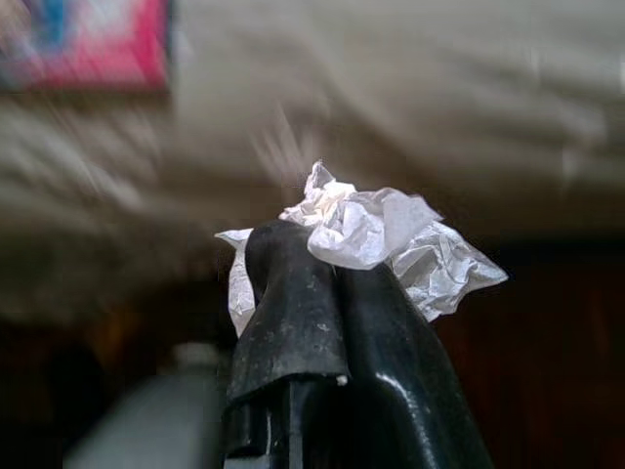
What's the z-distance of the point at x=283, y=273 from the camera (mm)? Digits only.
67
is the point at x=439, y=152 further away than 500 mm from cam
No.
Give the depth of the point at x=445, y=173 relative to the camera. [mm] Digits only.
284
How far is the point at x=109, y=339 located from the point at x=229, y=36 (mm)? Digits only.
860
Give me the range from the camera to the point at x=351, y=295. [mm] Digits only.
64
Camera distance of the point at x=229, y=36 (mm)? Digits only.
233
What is the Euclidean distance between the point at x=445, y=173 and the point at x=351, y=295 (mm)? Digits only.
244
the depth at the point at x=109, y=339 (mm)? Digits only.
892
